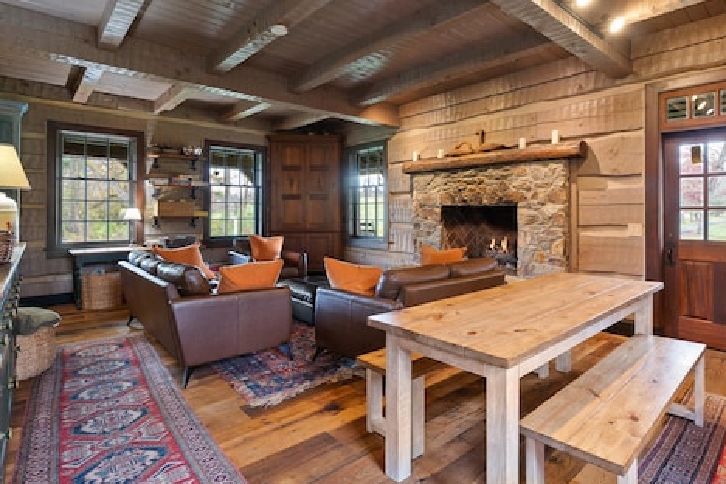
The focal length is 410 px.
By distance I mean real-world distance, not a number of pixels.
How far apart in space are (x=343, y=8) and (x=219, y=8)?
38.9 inches

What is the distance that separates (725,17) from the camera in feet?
10.5

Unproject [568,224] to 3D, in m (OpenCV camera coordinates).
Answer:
(2.16, -0.20, 4.20)

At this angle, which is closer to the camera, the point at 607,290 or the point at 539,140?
the point at 607,290

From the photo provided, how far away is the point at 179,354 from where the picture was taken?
2883 mm

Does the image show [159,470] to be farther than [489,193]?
No

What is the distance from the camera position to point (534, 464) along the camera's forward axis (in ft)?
5.35

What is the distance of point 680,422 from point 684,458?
16.1 inches

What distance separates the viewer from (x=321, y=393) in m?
2.77

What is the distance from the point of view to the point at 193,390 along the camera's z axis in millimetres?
2843

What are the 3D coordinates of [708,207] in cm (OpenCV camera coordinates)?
(303, -31, 348)

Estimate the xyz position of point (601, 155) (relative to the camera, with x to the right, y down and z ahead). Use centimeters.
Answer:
(240, -87, 398)

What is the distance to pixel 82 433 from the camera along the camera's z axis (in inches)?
90.8

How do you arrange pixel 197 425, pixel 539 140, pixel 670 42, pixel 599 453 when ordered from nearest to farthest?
pixel 599 453 → pixel 197 425 → pixel 670 42 → pixel 539 140

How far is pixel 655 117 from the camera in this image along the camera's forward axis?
360 centimetres

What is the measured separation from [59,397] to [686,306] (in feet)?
16.3

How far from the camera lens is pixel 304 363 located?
3251 mm

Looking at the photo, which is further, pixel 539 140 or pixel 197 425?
pixel 539 140

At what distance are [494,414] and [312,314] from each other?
250cm

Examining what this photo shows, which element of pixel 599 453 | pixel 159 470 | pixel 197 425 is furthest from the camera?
pixel 197 425

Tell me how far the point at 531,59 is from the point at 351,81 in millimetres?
2127

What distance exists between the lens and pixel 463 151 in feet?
16.4

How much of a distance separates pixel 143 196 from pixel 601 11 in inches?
234
